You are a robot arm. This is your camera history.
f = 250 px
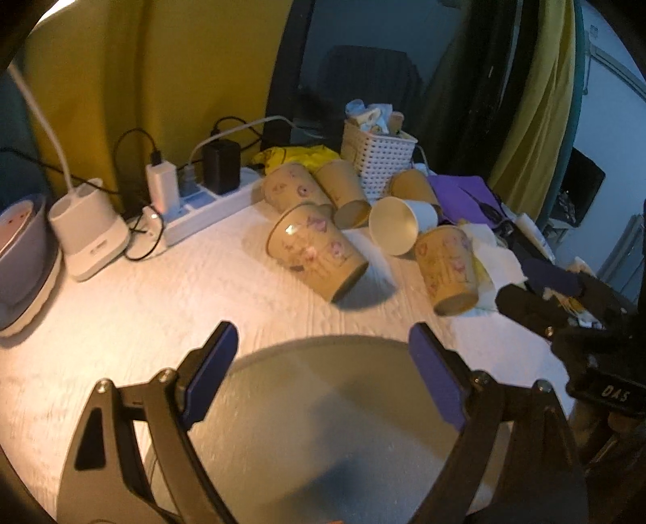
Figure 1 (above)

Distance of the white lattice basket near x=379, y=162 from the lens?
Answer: 0.359m from the camera.
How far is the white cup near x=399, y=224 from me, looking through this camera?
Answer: Somewhere near 0.282m.
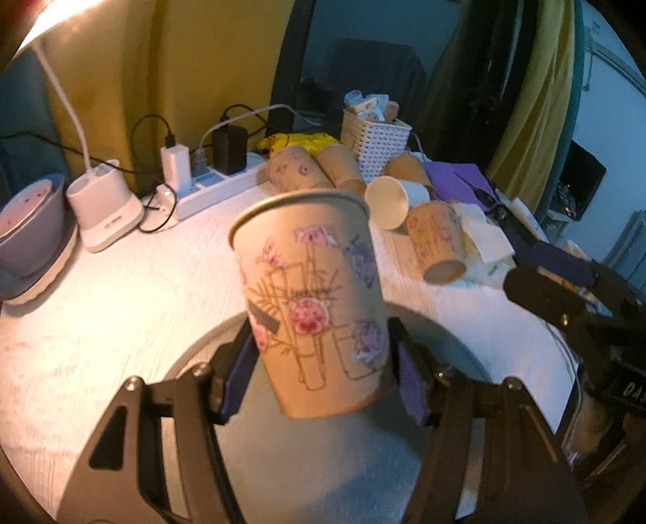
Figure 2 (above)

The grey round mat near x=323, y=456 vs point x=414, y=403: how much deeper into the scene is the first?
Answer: Depth difference is 0.063m.
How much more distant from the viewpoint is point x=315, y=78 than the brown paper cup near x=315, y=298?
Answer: Point x=315, y=78 is 0.307m farther back.
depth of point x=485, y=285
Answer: Approximately 0.281m.
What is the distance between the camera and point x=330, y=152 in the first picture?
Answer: Estimated at 0.373m.
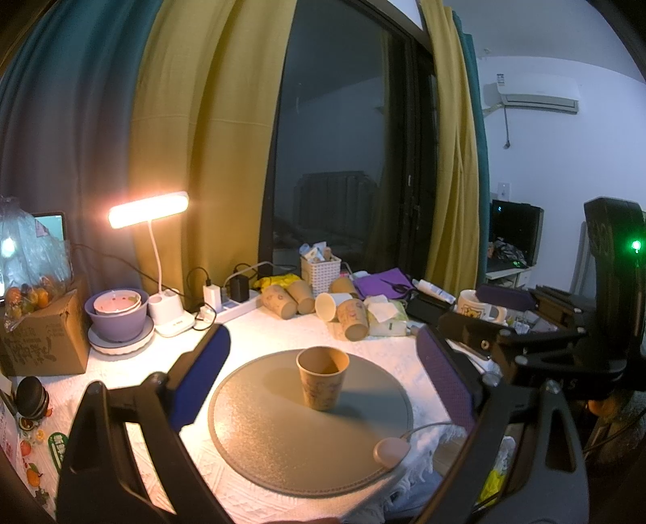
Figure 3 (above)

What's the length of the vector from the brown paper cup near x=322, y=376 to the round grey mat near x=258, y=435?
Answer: My estimate is 0.126m.
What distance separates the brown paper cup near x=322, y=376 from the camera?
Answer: I'd say 0.293m.
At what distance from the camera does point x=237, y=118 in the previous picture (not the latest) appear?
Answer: Point x=237, y=118 in the previous picture (not the latest) sits about 0.280m away.
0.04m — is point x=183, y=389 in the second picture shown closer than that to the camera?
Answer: No
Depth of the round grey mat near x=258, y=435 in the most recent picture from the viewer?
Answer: Close to 0.266m.
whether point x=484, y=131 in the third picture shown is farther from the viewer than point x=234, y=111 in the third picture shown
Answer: Yes
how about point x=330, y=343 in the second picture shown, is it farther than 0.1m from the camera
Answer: No
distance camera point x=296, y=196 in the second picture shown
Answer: Depth: 0.090m.
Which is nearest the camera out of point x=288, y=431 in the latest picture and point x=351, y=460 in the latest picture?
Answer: Point x=351, y=460 in the latest picture, it seems.
